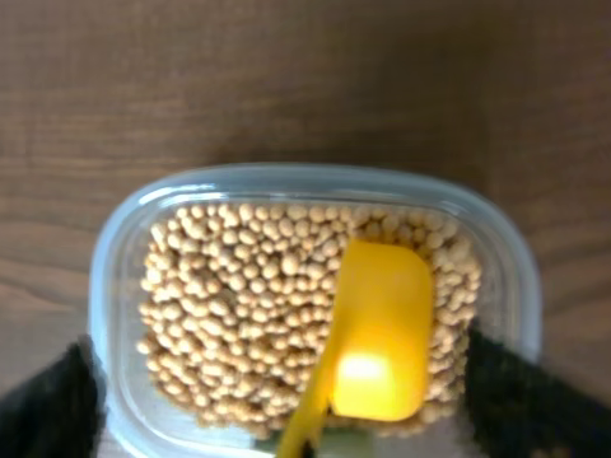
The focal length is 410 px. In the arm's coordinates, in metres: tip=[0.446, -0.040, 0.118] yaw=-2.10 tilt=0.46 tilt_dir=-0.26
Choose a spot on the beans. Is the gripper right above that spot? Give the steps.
Beans: pixel (232, 305)
Spot straight below the gripper: (289, 315)
Error right in the image ~ -0.023 m
Error up in the image ~ 0.004 m
Image right, in the arm's axes = (cos(yaw), sin(yaw)) = (cos(-2.10), sin(-2.10)) = (-0.505, -0.863)
Image up, in the arm's axes = (-sin(yaw), cos(yaw)) = (0.863, -0.505)
Move = error right * image right + error up * image up = -0.023 * (-0.505, -0.863) + 0.004 * (0.863, -0.505) = (0.015, 0.018) m
New position = tip + move = (0.446, -0.040) + (0.015, 0.018) = (0.461, -0.022) m
Length of the move = sqrt(0.015**2 + 0.018**2) = 0.023 m
Lined up (within 0.02 m)? 0.023 >= 0.02, so no
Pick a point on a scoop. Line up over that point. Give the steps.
Scoop: pixel (379, 333)
Spot straight below the gripper: (289, 315)
Error right in the image ~ 0.033 m
Error up in the image ~ -0.001 m
Image right, in the arm's axes = (cos(yaw), sin(yaw)) = (cos(-2.10), sin(-2.10)) = (-0.505, -0.863)
Image up, in the arm's axes = (-sin(yaw), cos(yaw)) = (0.863, -0.505)
Move = error right * image right + error up * image up = 0.033 * (-0.505, -0.863) + (-0.001) * (0.863, -0.505) = (-0.018, -0.028) m
New position = tip + move = (0.446, -0.040) + (-0.018, -0.028) = (0.428, -0.068) m
Length of the move = sqrt((-0.018)**2 + (-0.028)**2) = 0.033 m
Lined up before moving (within 0.02 m)? 0.033 >= 0.02, so no
